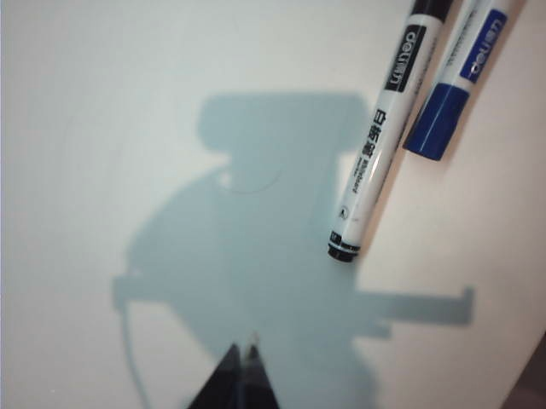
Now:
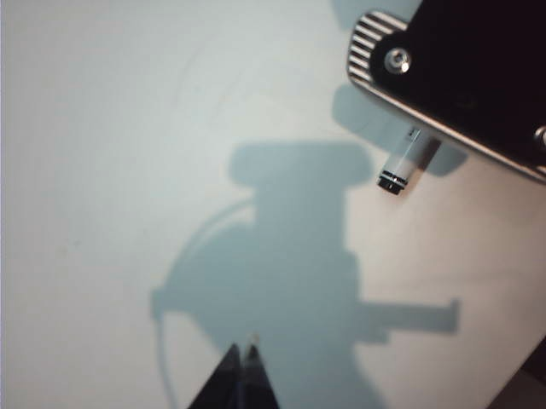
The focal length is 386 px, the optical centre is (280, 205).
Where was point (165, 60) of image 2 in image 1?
[38, 139]
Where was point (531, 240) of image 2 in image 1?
[485, 280]
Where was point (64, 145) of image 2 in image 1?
out of view
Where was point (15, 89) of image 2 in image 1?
out of view
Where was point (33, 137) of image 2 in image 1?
out of view
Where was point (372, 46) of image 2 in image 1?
moved
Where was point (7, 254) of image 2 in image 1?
out of view
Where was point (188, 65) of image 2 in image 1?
[63, 140]
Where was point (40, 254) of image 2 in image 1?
out of view
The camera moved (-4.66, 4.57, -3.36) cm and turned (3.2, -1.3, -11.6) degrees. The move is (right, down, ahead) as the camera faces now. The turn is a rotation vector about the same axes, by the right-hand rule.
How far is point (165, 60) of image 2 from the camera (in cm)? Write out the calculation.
Same point in image 1: (38, 139)
Lens distortion: small
With the camera's turn undone = (38, 139) rotated by (-3.2, 1.3, 11.6) degrees = (68, 116)
Shift in x = 68 − 165 = -97 px
Pixels from centre = 68 − 280 = -212 px
Depth = (focal length × move right − pixels from centre × move ahead) ÷ shift = (386 × (-4.66) − (-212) × (-3.36)) ÷ (-97) = (-1798.76 − 712.32) ÷ (-97) = -2511.08 ÷ (-97) = 25.9 cm
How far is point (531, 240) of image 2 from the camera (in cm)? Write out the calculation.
Same point in image 1: (485, 280)
Lens distortion: small
With the camera's turn undone = (485, 280) rotated by (-3.2, 1.3, 11.6) degrees = (478, 346)
Shift in y = 346 − 240 = 106 px
Pixels from centre = 346 − 205 = 141 px
Depth = (focal length × move down − pixels from centre × move ahead) ÷ shift = (386 × 4.57 − 141 × (-3.36)) ÷ 106 = (1764.02 − (-473.76)) ÷ 106 = 2237.78 ÷ 106 = 21.1 cm
